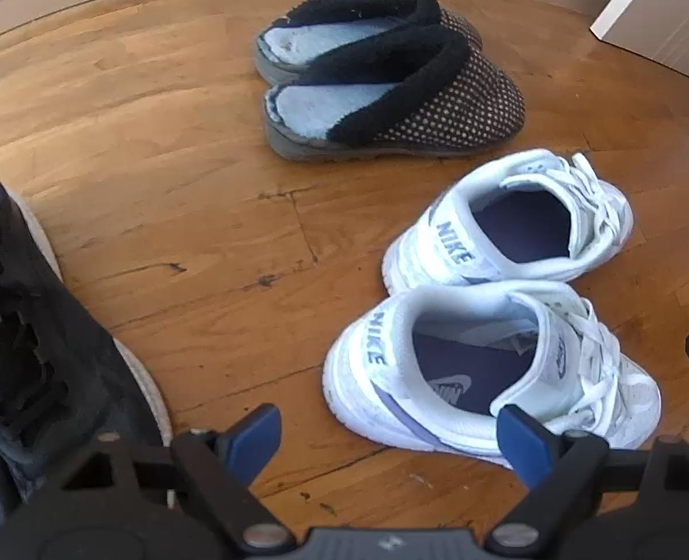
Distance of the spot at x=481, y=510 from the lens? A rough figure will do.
Roughly 255 millimetres
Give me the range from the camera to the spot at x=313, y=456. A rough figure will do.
Roughly 252 millimetres
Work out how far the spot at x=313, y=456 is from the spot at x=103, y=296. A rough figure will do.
Roughly 177 millimetres
